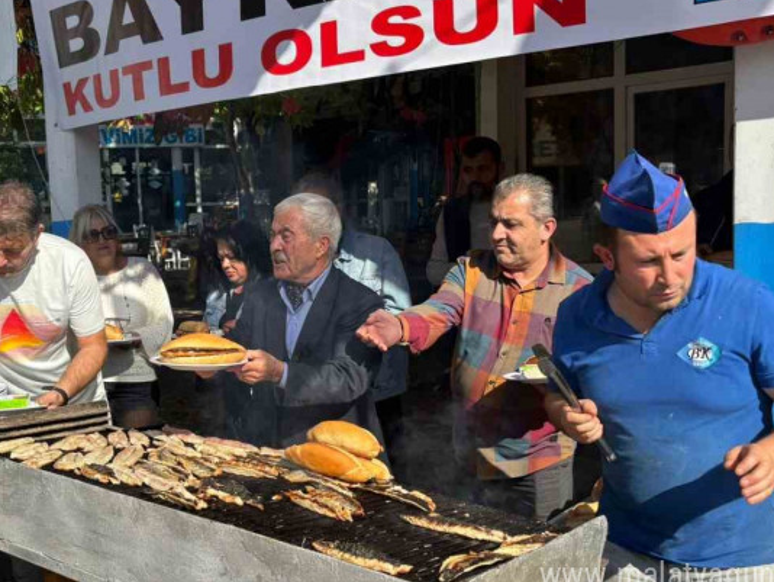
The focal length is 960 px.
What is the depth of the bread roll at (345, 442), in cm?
326.0
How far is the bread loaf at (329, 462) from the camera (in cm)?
314.3
